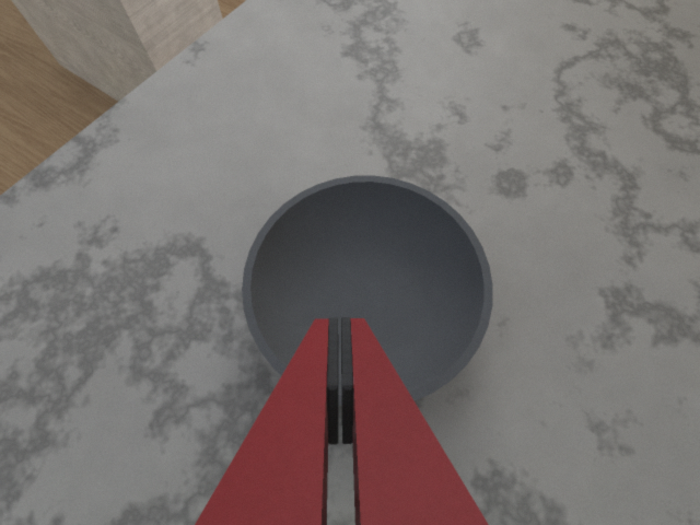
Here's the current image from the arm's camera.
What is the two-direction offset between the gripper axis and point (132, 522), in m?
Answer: 0.068 m left and 0.079 m down to line up with point (132, 522).
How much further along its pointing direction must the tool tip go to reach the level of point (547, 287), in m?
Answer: 0.068 m along the approach axis.
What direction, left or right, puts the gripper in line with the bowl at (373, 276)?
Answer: The answer is right.
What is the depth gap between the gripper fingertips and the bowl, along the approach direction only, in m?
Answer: Roughly 0.070 m ahead of the tips.
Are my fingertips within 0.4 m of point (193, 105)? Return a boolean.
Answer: true
